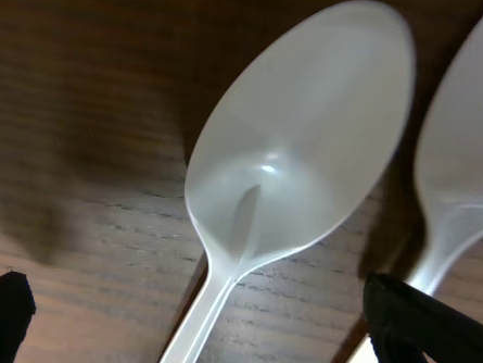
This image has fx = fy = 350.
L/R offset to the white spoon at (297, 140) ... 2.3cm right
L/R offset to the white utensil at (477, 160) ... 6.7cm right
depth to the white utensil at (477, 160) ... 8.1cm
